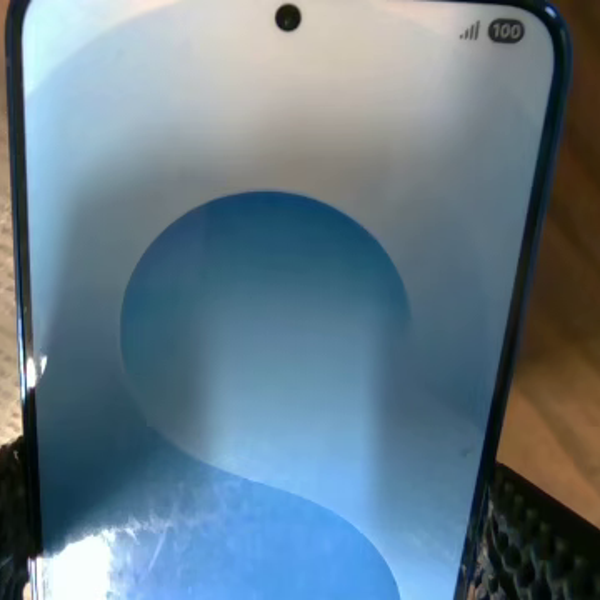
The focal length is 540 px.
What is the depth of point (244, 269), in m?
0.073
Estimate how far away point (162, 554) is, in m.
0.085
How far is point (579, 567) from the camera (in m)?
0.068
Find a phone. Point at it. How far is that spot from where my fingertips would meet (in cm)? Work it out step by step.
Where the fingertips would meet: at (252, 491), depth ≈ 9.5 cm
Phone: at (284, 150), depth ≈ 6.9 cm
Forward = object depth - fingertip depth = 6.9 - 9.5 = -2.6 cm
Right of the fingertips ≈ 0.4 cm
Down from the fingertips ≈ -5.3 cm
Distance = √(forward² + right² + down²) = √((-2.6)² + 0.4² + (-5.3)²) = 5.9 cm
